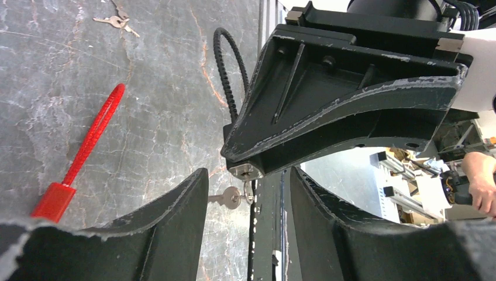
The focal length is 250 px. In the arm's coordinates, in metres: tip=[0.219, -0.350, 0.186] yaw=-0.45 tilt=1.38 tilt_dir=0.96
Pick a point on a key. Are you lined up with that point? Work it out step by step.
Key: at (123, 14)
Going straight down, the gripper lands at: (235, 178)
Gap right in the picture ≈ -0.074 m
Gap up in the picture ≈ 0.244 m
Picture right, in the arm's axes = (cos(yaw), sin(yaw)) = (cos(-0.45), sin(-0.45)) = (0.900, -0.435)
Picture up, in the arm's axes = (-sin(yaw), cos(yaw)) = (0.435, 0.900)
Move = gap right * picture right + gap up * picture up = -0.074 * (0.900, -0.435) + 0.244 * (0.435, 0.900) = (0.040, 0.252) m
Target = tip + move = (0.219, -0.350) + (0.040, 0.252) = (0.259, -0.098) m
Distance to move = sqrt(0.040^2 + 0.252^2) = 0.255 m
Lined up (within 0.02 m)? 0.255 >= 0.02, so no
